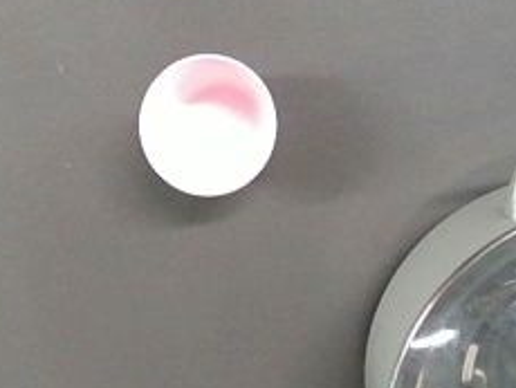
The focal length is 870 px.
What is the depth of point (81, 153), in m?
0.573
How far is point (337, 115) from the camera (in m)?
0.552
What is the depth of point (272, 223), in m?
0.567
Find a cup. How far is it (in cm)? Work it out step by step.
Location: (205, 122)
Endpoints: (157, 75), (257, 175)
Apparent size = sqrt((257 - 157)^2 + (175 - 75)^2) = 141 px
Actual size: about 8.0 cm
Distance from the camera = focal length * actual size / apparent size = 870 * 8.0 / 141 = 49.4 cm
